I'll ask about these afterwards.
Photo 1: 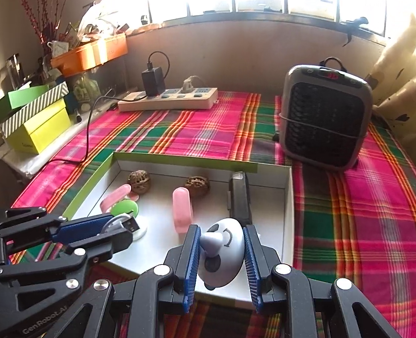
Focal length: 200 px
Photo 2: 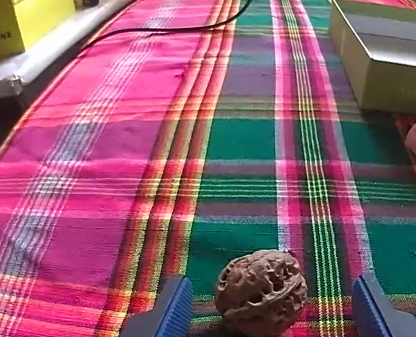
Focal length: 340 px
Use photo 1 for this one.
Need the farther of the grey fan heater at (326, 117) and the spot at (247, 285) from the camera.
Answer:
grey fan heater at (326, 117)
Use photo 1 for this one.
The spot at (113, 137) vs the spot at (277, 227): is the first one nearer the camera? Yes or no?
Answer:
No.
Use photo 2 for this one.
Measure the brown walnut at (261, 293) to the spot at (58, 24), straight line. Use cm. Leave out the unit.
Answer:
45.8
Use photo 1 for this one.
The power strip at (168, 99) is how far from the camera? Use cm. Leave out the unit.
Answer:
43.7
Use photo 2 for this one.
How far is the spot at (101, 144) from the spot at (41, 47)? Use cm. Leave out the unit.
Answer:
24.7
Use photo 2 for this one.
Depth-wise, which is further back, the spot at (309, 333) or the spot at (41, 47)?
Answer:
spot at (41, 47)
